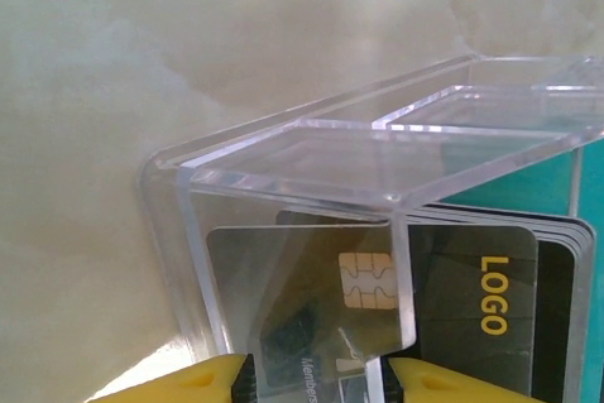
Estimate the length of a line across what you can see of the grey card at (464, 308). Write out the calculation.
Physical span ≈ 1.9 cm
Opposite edges: (414, 308), (536, 310)
Apparent span = √((536 − 414)² + (310 − 308)²) = 122 px
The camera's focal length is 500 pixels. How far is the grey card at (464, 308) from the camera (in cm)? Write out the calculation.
Distance from the camera = focal length × physical span ÷ apparent span = 500 × 1.9 ÷ 122 = 7.8 cm
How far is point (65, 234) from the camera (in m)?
0.083
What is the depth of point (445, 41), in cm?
12.8
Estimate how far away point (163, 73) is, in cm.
8.6
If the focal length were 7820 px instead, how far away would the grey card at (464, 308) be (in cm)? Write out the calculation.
Distance from the camera = focal length × physical span ÷ apparent span = 7820 × 1.9 ÷ 122 = 121.8 cm
